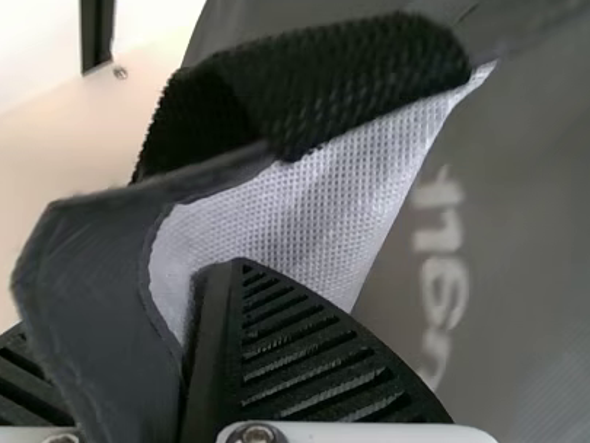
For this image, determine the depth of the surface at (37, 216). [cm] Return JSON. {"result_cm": 50.4}
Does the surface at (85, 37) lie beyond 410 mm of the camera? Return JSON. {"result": true}
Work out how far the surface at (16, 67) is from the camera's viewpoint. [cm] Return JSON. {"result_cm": 50.4}
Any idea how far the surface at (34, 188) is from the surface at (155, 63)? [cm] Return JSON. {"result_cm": 20.2}
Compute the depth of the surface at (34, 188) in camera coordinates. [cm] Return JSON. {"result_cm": 51.4}
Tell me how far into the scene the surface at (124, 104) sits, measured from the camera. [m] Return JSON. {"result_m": 0.586}
